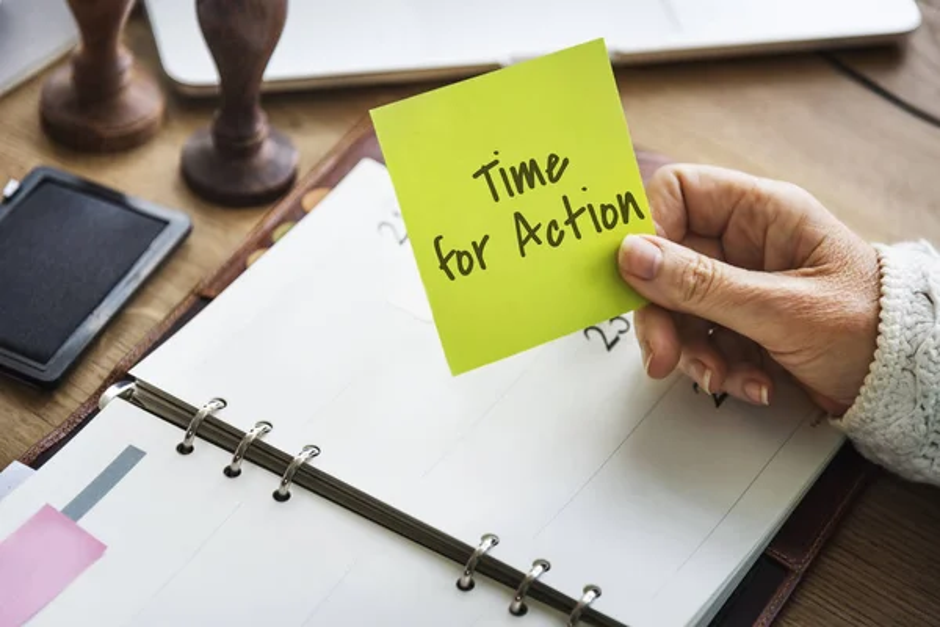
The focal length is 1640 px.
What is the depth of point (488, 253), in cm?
47.4
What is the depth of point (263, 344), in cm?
51.6
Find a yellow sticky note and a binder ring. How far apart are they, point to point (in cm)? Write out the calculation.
Yellow sticky note: pixel (519, 202), depth ≈ 47.3 cm
Binder ring: pixel (293, 469), depth ≈ 48.3 cm
Offset across the image ≈ 10.2 cm
Depth offset = 48.3 − 47.3 = 1.0 cm
Distance = √(offset across the image² + depth offset²) = √(10.2² + 1.0²) = 10.2 cm
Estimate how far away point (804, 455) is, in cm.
50.7
